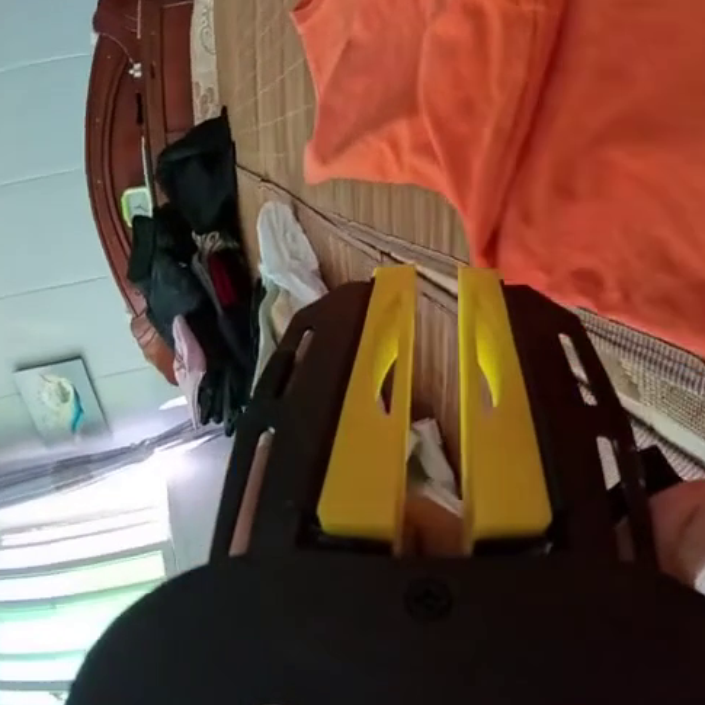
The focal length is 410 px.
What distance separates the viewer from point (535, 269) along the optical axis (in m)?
0.253

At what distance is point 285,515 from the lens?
0.231 feet

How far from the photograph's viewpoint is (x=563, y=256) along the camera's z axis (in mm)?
229

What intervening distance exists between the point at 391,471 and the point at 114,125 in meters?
2.591

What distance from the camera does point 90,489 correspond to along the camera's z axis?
9.081 feet

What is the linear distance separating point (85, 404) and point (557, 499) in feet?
10.791

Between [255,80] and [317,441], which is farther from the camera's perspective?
[255,80]

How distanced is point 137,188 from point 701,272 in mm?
2531

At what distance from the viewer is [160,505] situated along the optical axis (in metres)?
2.622

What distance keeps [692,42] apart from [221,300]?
5.598 feet

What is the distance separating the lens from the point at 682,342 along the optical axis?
169 millimetres

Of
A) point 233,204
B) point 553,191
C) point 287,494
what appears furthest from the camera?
point 233,204

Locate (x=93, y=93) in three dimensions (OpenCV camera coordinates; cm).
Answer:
(-151.8, -132.1, 177.9)

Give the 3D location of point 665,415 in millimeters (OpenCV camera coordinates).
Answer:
(176, 43, 193)

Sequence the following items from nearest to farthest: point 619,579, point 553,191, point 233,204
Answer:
point 619,579
point 553,191
point 233,204

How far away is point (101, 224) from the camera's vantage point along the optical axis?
2.123 m

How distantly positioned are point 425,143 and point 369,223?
19.6 centimetres

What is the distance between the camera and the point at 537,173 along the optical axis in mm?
226

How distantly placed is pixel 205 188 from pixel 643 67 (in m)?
1.750

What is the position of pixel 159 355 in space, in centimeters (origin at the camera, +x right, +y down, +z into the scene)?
(-128.1, 5.0, 262.3)

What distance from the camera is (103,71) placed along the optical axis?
174.0 centimetres

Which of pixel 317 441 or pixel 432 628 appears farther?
pixel 317 441
